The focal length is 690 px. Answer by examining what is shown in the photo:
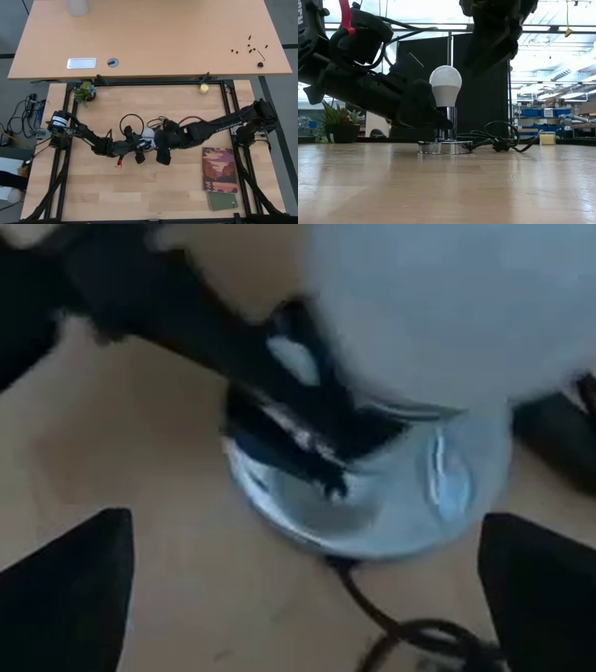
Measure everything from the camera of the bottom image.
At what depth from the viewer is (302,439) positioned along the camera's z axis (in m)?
0.210

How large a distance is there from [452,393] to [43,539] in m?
0.155

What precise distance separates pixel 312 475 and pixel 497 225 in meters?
0.116

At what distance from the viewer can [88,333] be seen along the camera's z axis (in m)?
0.246

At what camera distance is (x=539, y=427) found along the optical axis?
23.8 centimetres

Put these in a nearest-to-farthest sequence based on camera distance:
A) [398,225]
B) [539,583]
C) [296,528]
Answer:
[539,583], [398,225], [296,528]

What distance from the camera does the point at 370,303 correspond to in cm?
12.6

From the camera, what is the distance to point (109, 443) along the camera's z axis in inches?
9.36

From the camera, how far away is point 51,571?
0.265 feet

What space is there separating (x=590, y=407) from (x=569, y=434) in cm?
1.9

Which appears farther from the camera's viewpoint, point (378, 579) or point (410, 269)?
point (378, 579)

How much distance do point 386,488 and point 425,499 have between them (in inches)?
0.51

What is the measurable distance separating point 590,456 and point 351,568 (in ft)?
0.288

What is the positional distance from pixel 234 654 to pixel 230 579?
2.3cm

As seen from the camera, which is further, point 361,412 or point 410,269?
point 361,412

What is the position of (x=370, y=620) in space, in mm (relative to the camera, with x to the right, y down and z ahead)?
(23, 55, 230)

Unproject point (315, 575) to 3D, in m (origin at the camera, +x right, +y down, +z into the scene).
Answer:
(0.005, 0.042, 0.233)

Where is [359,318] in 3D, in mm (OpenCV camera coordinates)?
(11, -24, 127)

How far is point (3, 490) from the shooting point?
0.231m

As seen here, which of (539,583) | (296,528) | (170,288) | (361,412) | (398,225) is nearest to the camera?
(539,583)

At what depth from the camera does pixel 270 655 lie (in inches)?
8.80

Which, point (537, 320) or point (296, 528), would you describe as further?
point (296, 528)

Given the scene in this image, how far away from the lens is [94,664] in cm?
8.7
